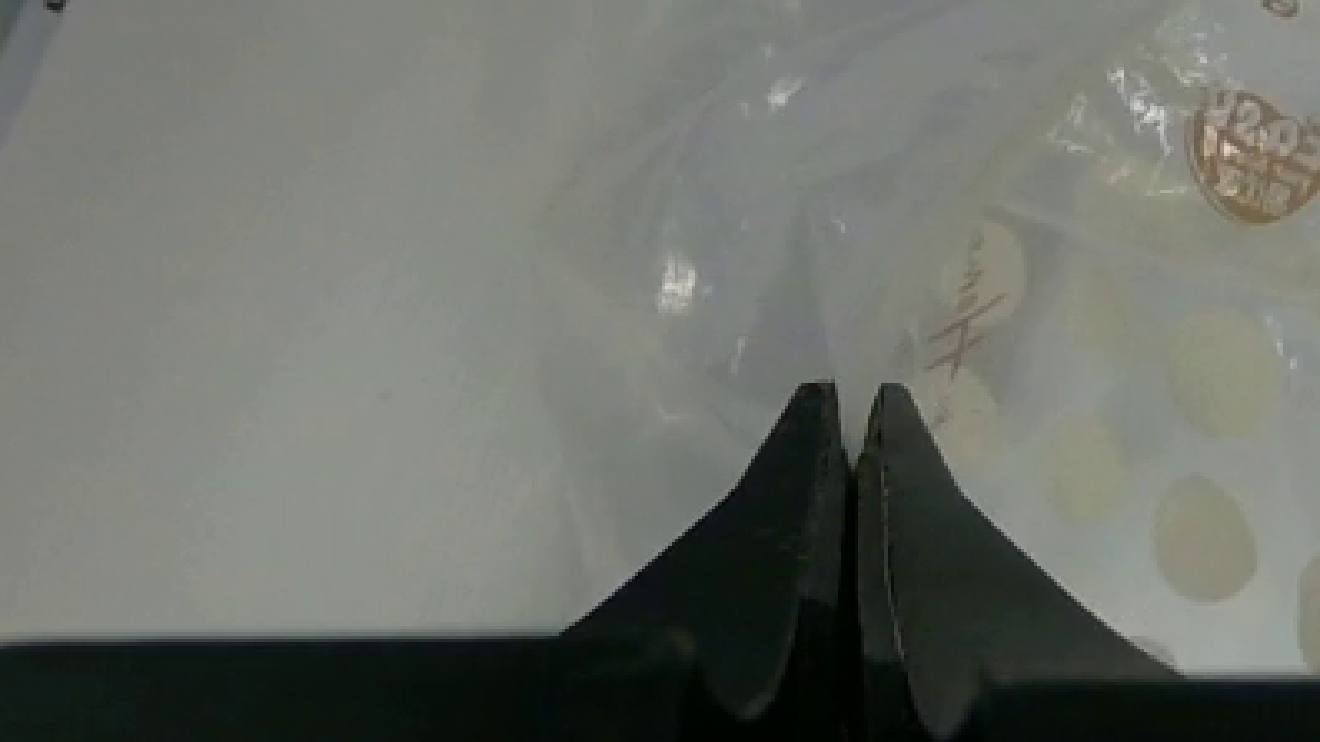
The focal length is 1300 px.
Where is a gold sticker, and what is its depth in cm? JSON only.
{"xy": [1261, 164], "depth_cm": 38.4}
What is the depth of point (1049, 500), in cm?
36.1
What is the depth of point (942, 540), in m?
0.097
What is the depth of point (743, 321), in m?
0.367
